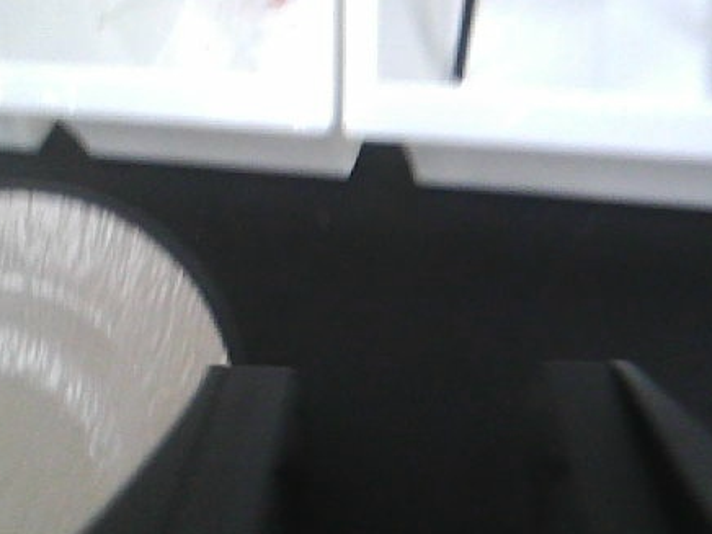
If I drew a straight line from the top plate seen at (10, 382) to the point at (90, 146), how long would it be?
about 5.4 in
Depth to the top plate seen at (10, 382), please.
about 10.4 in
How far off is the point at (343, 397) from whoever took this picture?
about 11.7 in
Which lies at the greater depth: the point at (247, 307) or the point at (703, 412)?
the point at (247, 307)
